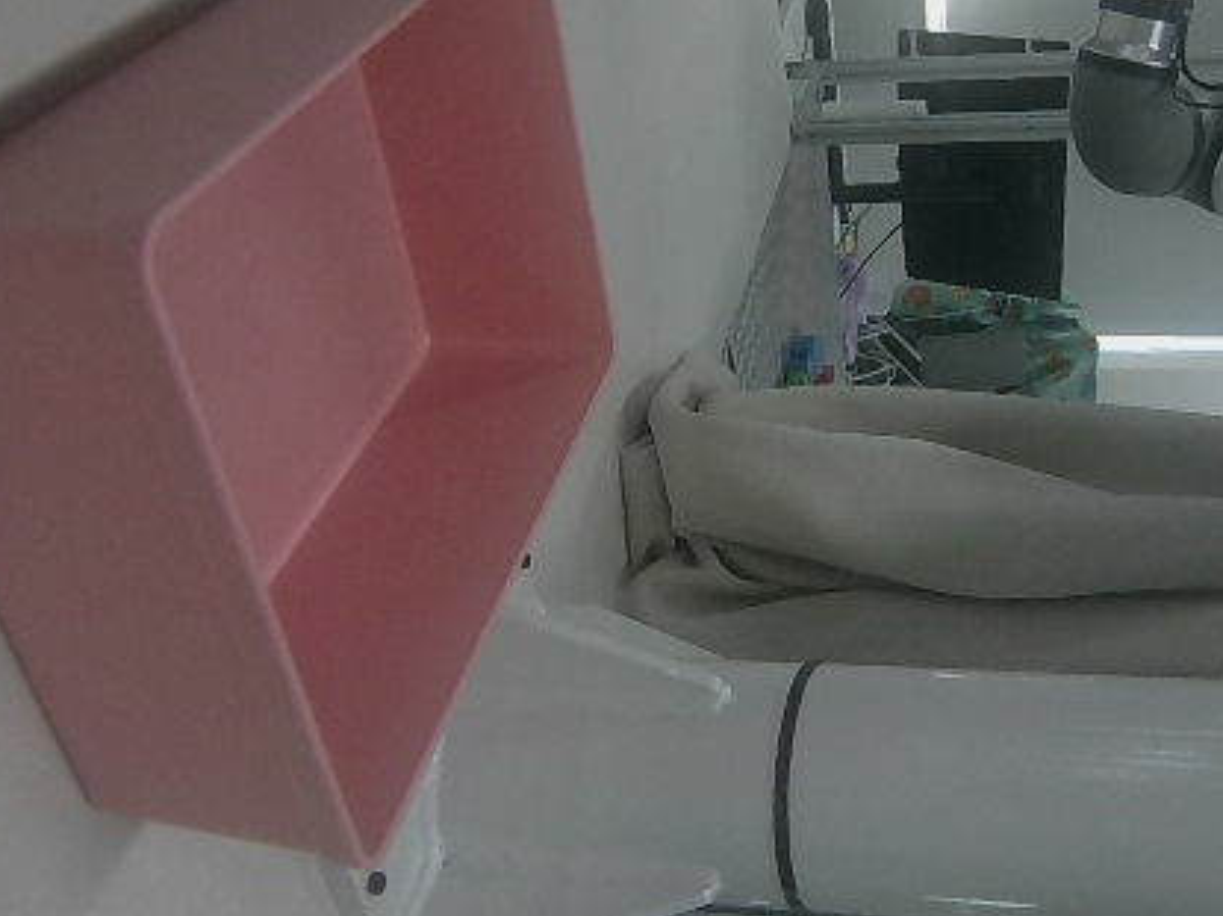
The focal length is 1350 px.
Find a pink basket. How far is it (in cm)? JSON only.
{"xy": [243, 346], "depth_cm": 55.4}
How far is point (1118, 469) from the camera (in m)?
1.100
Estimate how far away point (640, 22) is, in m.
1.134
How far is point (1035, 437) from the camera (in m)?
1.117
